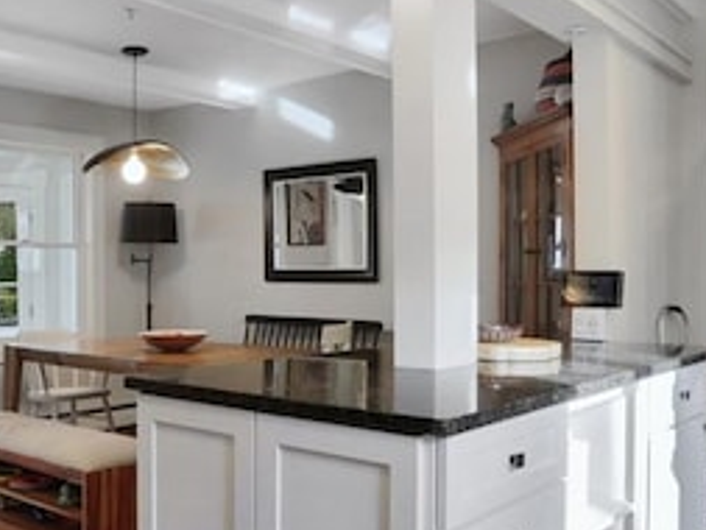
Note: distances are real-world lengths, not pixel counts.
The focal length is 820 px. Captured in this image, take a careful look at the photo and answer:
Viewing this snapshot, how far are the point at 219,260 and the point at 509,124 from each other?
2339mm

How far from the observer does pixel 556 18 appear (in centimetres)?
310

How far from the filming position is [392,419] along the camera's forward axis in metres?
1.49

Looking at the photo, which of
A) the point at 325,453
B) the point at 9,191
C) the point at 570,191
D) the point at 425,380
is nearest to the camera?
the point at 325,453

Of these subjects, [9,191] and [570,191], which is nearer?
[570,191]

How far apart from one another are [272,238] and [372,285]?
2.75ft

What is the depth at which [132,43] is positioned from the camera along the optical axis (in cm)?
456

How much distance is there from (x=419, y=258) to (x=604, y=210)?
136 cm

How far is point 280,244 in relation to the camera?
549cm

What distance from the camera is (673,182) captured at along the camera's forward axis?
383 centimetres

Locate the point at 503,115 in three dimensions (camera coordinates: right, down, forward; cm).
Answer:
(76, -78, 451)

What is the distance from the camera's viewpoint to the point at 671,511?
8.55ft

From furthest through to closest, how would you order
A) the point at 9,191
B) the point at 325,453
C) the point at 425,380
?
the point at 9,191 → the point at 425,380 → the point at 325,453

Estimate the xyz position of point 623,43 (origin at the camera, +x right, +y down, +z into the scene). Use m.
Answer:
(1.01, -0.84, 3.35)

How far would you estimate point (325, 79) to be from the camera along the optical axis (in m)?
5.33

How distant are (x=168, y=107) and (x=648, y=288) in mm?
3831

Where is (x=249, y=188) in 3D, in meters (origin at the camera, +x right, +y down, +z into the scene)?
(-0.74, -0.53, 5.69)

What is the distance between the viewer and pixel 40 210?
18.9 feet

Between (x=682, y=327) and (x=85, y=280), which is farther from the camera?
(x=85, y=280)

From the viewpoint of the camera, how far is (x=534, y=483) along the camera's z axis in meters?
1.81

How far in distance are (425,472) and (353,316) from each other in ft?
12.3

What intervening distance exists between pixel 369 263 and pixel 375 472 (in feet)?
11.8

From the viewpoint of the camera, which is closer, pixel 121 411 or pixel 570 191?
pixel 570 191
